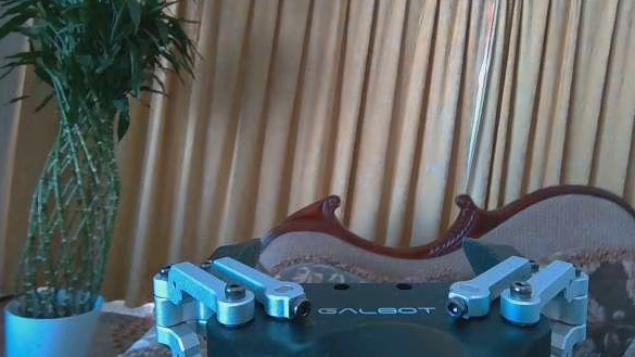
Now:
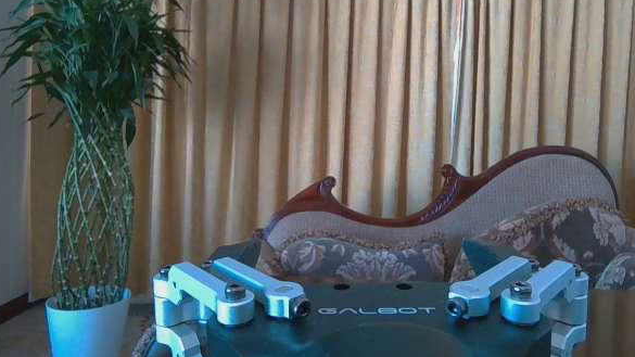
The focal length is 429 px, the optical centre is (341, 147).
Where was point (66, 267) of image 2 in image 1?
[34, 268]
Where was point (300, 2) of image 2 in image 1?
[320, 5]
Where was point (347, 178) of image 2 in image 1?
[353, 199]
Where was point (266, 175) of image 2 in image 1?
[266, 185]
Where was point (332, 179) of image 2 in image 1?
[337, 199]
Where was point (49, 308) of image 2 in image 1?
[9, 313]
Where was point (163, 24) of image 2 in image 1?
[171, 12]
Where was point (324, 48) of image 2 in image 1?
[341, 55]
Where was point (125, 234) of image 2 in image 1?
[104, 237]
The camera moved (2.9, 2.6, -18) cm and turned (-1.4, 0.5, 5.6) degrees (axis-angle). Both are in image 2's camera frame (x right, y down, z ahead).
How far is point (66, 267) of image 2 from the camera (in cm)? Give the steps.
Match in image 1: (34, 268)
Lens distortion: small
Without the rotation = (34, 268) rotated by (1.4, -0.5, -5.6) degrees = (43, 287)
Disparity in x = 43 - 66 = -23 px
Pixels from centre = 43 - 341 = -298 px
Depth = (focal length * move right - pixels from centre * move ahead) / disparity = (429 * 2.9 - (-298) * (-18)) / (-23) = (1244.1 - 5364) / (-23) = -4119.9 / (-23) = 179.1 cm
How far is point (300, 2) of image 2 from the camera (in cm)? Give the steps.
Match in image 1: (320, 5)
Lens distortion: small
Without the rotation = (320, 5) rotated by (1.4, -0.5, -5.6) degrees = (302, -4)
Disparity in y = -4 - 2 = -6 px, too small to triangulate
Depth ≈ 252.9 cm
